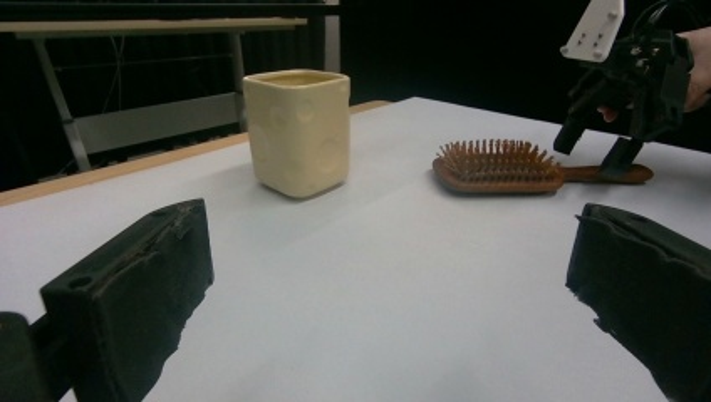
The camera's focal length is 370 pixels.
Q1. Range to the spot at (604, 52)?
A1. 327 millimeters

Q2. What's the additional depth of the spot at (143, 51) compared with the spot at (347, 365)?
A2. 1461 millimeters

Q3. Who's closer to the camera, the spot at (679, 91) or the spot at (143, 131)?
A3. the spot at (679, 91)

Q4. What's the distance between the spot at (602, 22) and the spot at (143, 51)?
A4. 1862 millimeters

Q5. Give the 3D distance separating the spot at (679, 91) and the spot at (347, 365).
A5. 367 millimeters

